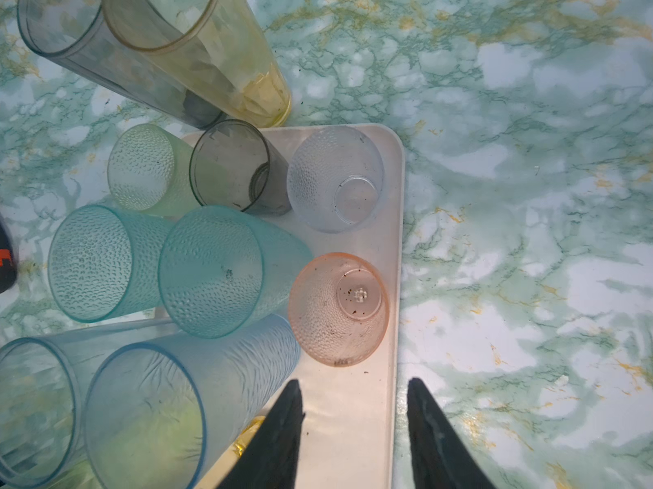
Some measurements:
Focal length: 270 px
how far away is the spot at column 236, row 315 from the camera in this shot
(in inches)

7.0

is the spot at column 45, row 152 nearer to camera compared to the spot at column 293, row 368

no

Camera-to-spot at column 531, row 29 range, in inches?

9.0

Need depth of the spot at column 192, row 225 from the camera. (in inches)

7.5

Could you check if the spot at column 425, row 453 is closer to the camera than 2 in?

no

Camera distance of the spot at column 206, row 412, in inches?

5.9

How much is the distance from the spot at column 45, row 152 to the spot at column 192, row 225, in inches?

15.2

